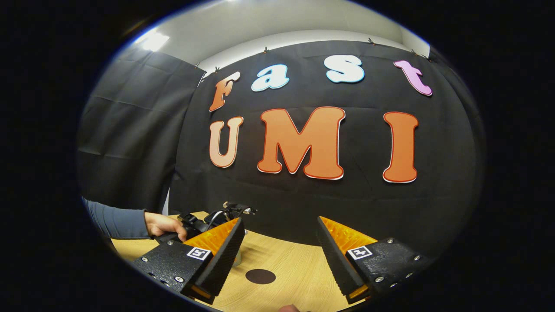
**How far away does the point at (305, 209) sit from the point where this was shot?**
About 20.5 in.

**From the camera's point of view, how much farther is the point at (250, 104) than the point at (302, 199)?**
About 5.3 in.

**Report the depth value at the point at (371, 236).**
About 15.5 in.

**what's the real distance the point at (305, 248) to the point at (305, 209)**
About 9.2 in.

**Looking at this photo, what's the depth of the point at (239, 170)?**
About 26.4 in.

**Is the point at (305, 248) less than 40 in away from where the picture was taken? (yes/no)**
Yes.

